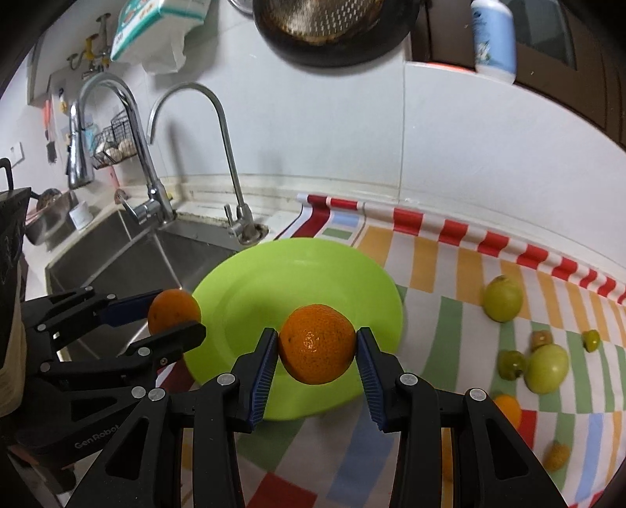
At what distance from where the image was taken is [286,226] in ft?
1.249

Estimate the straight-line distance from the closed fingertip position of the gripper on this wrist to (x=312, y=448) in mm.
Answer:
97

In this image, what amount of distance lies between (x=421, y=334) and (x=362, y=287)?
79 mm

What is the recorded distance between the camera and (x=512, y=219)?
0.259m

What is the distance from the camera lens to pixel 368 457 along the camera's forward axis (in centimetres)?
13.4

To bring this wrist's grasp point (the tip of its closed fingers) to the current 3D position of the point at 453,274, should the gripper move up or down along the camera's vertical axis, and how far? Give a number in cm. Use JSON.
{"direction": "up", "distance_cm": 3.0}

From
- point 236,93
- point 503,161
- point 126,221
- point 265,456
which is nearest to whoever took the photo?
point 265,456

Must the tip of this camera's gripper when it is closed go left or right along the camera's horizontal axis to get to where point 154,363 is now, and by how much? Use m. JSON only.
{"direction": "left", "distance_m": 0.083}

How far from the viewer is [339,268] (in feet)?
0.902

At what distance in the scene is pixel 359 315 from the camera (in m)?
0.228

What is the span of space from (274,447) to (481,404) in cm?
15.3

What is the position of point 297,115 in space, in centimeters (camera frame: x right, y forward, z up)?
(-2.8, 31.3, 23.4)

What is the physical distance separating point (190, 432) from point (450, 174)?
1.355ft

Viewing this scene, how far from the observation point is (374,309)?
22.5 cm

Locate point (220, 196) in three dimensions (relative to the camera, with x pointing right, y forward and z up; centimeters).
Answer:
(-20.7, 47.5, 15.6)

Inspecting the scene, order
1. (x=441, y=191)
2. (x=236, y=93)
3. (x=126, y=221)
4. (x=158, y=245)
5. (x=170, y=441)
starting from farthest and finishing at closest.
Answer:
(x=126, y=221) > (x=158, y=245) > (x=236, y=93) > (x=441, y=191) > (x=170, y=441)

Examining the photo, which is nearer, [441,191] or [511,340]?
[511,340]

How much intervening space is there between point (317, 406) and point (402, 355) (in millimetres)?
91

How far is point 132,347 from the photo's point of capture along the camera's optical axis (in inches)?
3.74

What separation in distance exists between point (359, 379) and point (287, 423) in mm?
66

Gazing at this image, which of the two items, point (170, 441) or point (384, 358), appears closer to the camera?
point (170, 441)

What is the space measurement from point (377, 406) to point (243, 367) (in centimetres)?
5.0

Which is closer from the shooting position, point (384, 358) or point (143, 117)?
point (384, 358)

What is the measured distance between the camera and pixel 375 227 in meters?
0.358

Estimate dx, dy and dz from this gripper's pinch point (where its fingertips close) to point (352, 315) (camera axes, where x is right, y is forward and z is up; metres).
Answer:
(0.035, 0.103, -0.009)

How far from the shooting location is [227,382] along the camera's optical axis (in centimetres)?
7.0

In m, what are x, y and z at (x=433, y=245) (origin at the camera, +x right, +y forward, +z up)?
(0.168, 0.316, 0.034)
